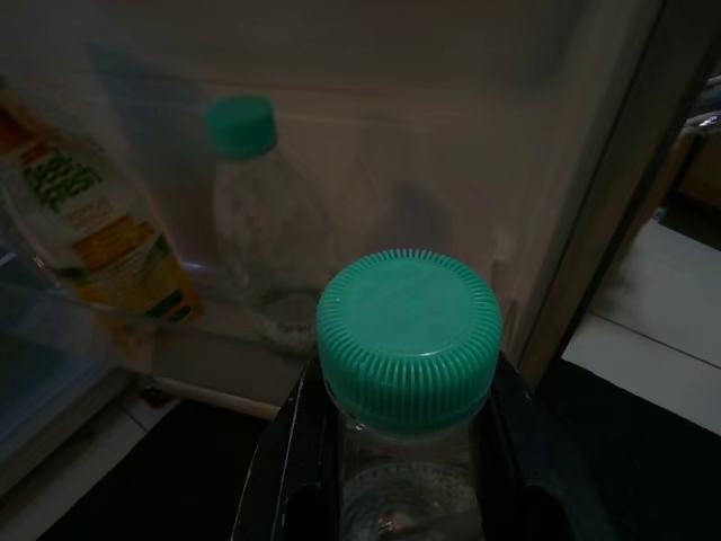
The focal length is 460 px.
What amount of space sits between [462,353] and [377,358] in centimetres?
1.2

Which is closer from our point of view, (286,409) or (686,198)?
(286,409)

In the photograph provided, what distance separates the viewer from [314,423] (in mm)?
75

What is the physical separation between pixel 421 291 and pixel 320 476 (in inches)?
1.26

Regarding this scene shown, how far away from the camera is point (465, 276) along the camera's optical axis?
77 millimetres

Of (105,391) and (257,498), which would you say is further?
(105,391)

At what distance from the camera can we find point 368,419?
0.071 meters

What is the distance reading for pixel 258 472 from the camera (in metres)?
0.068

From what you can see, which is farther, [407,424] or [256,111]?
[256,111]

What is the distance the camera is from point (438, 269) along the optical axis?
7.7 cm

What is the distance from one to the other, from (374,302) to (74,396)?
0.543 m

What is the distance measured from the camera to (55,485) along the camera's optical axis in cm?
48.4

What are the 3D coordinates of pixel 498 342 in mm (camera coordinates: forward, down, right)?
(72, 12, 22)

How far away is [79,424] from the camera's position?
512 mm

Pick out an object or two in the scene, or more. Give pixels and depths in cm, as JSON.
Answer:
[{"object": "green cap", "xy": [409, 335], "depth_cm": 6.7}]

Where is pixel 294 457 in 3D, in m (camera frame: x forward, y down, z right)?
(0.070, 0.029, -0.010)

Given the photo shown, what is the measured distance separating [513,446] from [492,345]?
1.6 centimetres

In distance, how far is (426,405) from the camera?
0.066 m
